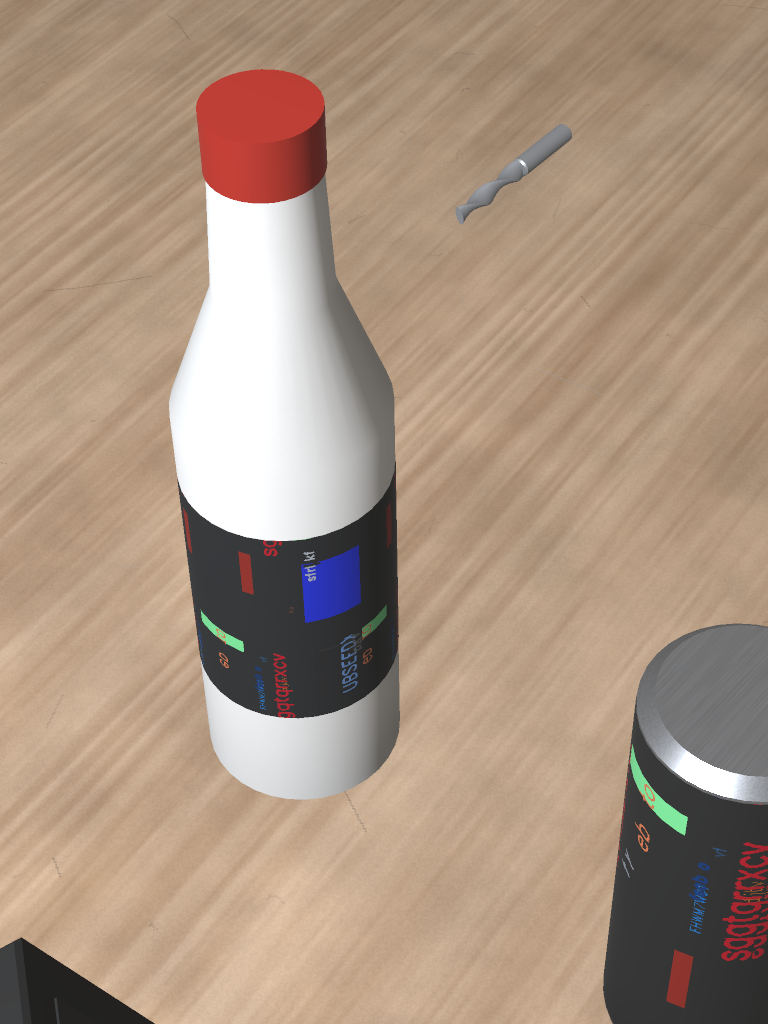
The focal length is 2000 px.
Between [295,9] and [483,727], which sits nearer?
[483,727]

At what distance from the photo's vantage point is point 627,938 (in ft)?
1.697

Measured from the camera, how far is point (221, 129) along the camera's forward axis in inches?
18.09

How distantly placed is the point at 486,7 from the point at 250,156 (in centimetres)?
49.1

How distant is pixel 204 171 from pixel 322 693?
0.170 metres

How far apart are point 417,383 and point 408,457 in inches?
1.55

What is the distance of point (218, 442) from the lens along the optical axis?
0.512 meters

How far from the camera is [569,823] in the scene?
1.978ft

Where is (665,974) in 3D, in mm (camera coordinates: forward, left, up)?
(510, -72, -118)

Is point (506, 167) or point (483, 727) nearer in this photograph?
point (483, 727)

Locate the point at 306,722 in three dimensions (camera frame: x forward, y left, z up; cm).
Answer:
(58.4, 2.3, -6.1)

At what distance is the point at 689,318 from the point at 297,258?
315 millimetres

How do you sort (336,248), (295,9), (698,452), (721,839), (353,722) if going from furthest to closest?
(295,9), (336,248), (698,452), (353,722), (721,839)

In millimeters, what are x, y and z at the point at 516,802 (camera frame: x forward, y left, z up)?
(609, -40, -88)

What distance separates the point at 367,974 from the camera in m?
0.568

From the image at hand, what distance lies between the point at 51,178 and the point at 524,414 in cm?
24.0

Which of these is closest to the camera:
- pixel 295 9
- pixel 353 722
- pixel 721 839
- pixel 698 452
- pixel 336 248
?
pixel 721 839

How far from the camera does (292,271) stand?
0.483 metres

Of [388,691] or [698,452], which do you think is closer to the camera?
[388,691]

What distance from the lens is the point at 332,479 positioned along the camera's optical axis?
517 mm

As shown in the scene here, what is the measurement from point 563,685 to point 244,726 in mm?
110

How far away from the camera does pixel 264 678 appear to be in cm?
57.1

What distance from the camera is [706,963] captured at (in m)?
0.499
